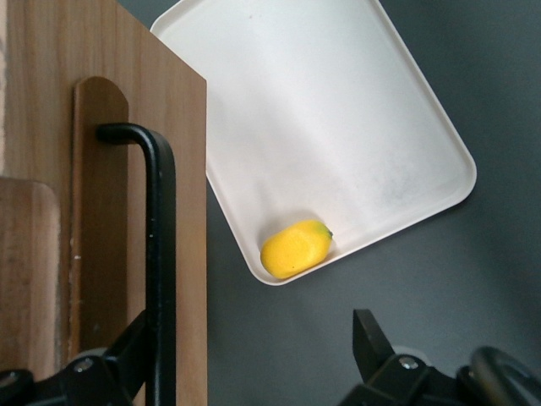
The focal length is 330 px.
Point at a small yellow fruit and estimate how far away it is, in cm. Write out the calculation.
Location: (299, 247)
Endpoints: (263, 265), (330, 231)
Apparent span = √((330 - 263)² + (265 - 231)²) = 75 px
Physical span ≈ 8.1 cm
Distance from the camera = focal length · physical span / apparent span = 330 · 8.1 / 75 = 35.6 cm
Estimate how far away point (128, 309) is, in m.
0.15
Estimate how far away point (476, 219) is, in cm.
33.5
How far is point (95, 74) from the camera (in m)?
0.15
